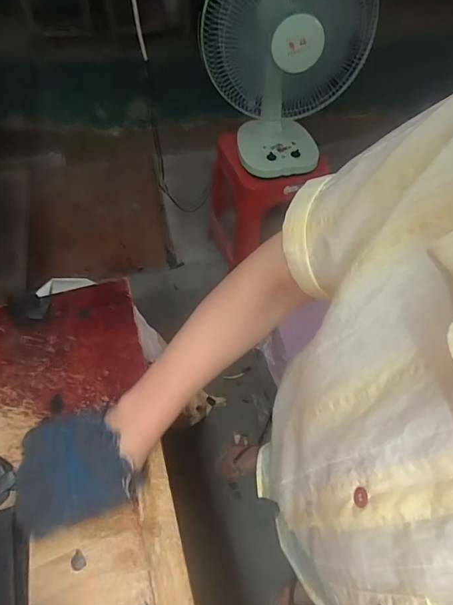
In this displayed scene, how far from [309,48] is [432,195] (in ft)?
2.74

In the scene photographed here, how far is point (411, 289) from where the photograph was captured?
8.93 inches

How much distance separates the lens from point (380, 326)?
0.24 m

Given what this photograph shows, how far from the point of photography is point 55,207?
1.82 meters

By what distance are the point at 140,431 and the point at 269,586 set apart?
949 millimetres

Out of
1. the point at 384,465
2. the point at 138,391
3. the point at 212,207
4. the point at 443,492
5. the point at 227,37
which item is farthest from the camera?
the point at 212,207

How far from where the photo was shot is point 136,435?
388 mm

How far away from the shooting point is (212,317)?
0.39 meters

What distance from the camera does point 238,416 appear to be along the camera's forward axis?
1.32 meters

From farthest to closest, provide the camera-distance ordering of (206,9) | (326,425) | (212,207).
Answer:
1. (212,207)
2. (206,9)
3. (326,425)

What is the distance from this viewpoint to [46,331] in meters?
0.52

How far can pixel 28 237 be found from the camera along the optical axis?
1774mm

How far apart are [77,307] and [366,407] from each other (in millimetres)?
406

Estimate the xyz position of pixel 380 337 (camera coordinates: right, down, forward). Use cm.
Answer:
(9.2, 2.0, 24.6)

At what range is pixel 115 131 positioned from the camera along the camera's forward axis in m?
1.76

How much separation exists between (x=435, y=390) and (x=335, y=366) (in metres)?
0.08

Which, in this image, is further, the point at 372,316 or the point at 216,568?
the point at 216,568

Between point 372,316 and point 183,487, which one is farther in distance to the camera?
point 183,487

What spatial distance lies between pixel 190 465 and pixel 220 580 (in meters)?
0.28

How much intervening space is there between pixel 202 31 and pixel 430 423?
3.041 feet

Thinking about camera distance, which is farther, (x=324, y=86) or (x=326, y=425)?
(x=324, y=86)

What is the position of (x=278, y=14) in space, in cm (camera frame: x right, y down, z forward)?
(12.0, -67.2, 90.6)

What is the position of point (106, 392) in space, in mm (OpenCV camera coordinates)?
(-137, 102, 490)
